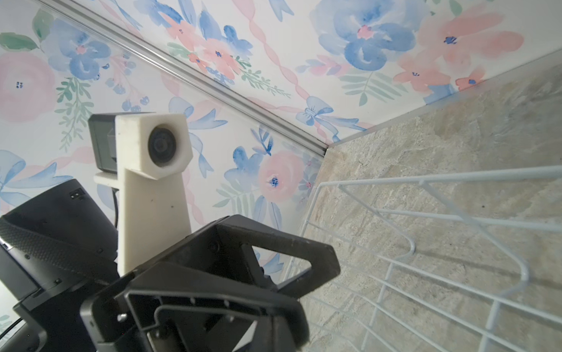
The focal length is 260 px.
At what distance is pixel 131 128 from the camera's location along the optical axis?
0.125 metres

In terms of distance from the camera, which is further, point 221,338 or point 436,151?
point 436,151

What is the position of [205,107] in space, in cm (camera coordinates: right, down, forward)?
(-20.5, -16.9, 68.6)

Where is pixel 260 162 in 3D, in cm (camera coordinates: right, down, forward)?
(-6.1, -3.5, 71.8)

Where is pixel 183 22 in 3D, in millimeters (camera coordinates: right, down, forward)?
(-192, -279, 502)

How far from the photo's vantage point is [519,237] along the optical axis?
21.5cm

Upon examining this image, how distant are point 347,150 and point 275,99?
0.206 metres

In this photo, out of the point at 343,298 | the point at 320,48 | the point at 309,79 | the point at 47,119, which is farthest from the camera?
the point at 47,119

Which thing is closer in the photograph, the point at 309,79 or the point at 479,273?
the point at 479,273

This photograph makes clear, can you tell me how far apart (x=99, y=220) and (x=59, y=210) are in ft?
0.088

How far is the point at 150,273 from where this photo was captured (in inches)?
4.57

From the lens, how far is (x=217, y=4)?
1.382 feet

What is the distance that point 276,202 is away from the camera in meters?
0.723

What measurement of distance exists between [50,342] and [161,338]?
0.132 metres

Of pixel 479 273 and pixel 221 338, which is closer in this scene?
pixel 221 338

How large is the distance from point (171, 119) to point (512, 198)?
28.3 cm

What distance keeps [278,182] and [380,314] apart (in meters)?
0.463

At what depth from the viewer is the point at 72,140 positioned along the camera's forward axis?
58.3 centimetres

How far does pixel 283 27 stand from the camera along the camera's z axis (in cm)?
40.7

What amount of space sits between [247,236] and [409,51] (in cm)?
32.8

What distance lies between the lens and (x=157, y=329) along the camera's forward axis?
110 mm

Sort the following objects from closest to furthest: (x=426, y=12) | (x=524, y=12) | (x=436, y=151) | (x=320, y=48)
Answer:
(x=524, y=12), (x=426, y=12), (x=436, y=151), (x=320, y=48)

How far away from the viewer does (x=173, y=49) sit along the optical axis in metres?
0.613
